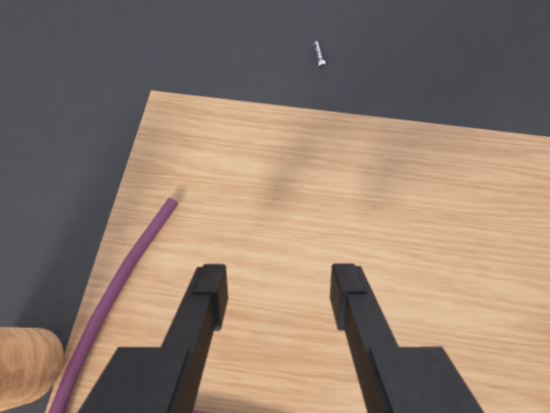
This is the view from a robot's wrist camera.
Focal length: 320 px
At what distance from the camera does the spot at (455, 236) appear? 7.3 in, roughly.
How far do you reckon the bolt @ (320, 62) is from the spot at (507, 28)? Straight line: 5.9 in.
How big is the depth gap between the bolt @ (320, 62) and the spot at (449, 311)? The bolt @ (320, 62) is farther by 2.1 in.
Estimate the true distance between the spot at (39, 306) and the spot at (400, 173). Around 8.4 in.
